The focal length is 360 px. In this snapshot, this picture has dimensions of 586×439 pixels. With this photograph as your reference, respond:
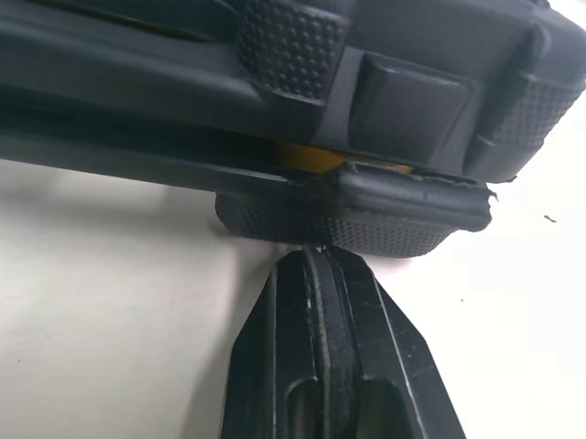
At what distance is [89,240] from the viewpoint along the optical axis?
0.089m

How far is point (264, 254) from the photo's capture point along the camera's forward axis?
9.9 centimetres

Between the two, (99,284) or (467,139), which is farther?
(99,284)

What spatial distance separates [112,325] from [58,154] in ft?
0.128

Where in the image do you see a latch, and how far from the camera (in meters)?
[403, 215], 0.067 meters

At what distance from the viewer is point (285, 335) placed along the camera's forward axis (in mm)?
59

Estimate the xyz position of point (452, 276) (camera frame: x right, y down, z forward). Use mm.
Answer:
(48, 17, 107)

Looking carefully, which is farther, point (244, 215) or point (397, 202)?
point (244, 215)

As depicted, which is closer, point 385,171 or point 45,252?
point 385,171

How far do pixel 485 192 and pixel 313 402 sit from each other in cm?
5.1

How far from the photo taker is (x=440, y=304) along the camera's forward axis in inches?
3.93

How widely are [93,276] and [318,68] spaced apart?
0.069m

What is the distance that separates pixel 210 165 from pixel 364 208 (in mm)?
29

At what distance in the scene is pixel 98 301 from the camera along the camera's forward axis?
8.2 cm

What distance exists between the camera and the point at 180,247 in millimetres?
94

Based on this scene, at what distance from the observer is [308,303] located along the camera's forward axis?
0.064 metres

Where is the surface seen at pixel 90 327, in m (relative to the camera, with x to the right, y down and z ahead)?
(-0.044, 0.024, 0.079)

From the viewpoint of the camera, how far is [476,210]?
0.069 metres
